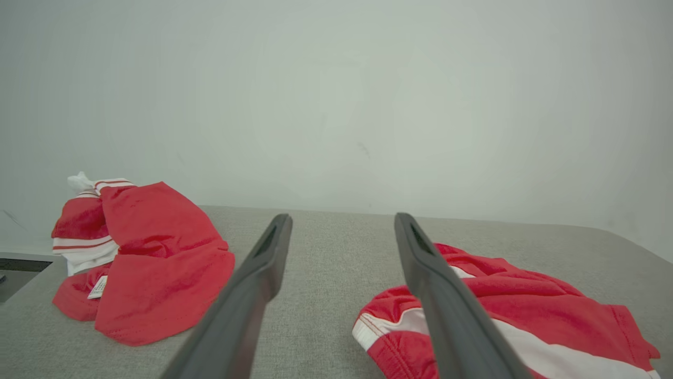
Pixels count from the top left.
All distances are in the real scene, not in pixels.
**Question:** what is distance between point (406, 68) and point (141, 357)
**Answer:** 612 mm

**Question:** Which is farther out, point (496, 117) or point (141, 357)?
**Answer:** point (496, 117)

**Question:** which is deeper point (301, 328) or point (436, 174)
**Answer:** point (436, 174)

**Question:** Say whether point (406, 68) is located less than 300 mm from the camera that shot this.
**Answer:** no

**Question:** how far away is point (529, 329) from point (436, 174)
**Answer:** 501 mm

